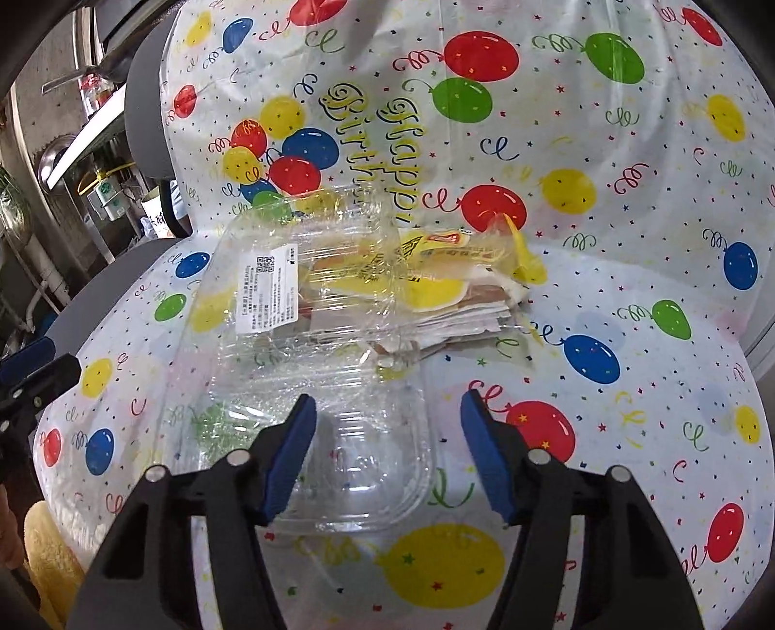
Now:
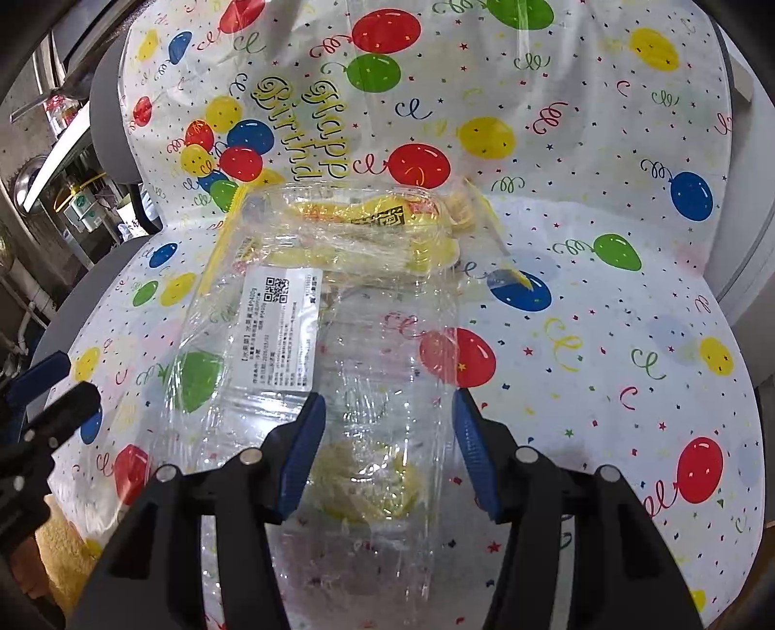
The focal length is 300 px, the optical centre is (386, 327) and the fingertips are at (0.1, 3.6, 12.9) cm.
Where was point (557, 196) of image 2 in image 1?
[624, 258]
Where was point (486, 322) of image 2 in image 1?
[565, 394]
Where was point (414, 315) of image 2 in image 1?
[499, 384]
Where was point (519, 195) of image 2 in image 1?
[589, 254]
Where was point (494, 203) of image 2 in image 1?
[564, 260]
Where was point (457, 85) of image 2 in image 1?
[548, 129]
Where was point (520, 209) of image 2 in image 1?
[589, 268]
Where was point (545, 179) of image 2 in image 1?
[615, 239]
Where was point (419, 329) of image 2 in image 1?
[504, 400]
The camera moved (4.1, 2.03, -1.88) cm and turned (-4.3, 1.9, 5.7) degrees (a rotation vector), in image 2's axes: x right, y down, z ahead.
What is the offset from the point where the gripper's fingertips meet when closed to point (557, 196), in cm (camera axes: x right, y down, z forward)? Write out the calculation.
Match in image 1: (624, 258)
Lens distortion: too large to triangulate
Depth ≈ 21.1 cm
Right of the camera ≈ 14.8 cm
Down from the camera ≈ -11.3 cm
From the fingertips = (right, down, depth) - fingertips = (14.8, -11.3, 21.1) - (0.1, 3.6, 12.9) = (14.7, -14.9, 8.2) cm
If I closed now, would that point be between the fingertips? no
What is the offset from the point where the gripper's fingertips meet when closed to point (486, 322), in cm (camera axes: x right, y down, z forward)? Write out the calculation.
Match in image 1: (565, 394)
Lens distortion: too large to triangulate
Depth ≈ 16.9 cm
Right of the camera ≈ 5.8 cm
Down from the camera ≈ -0.3 cm
From the fingertips = (right, down, depth) - fingertips = (5.8, -0.3, 16.9) - (0.1, 3.6, 12.9) = (5.7, -3.9, 4.0) cm
If I closed now, would that point be between the fingertips? no
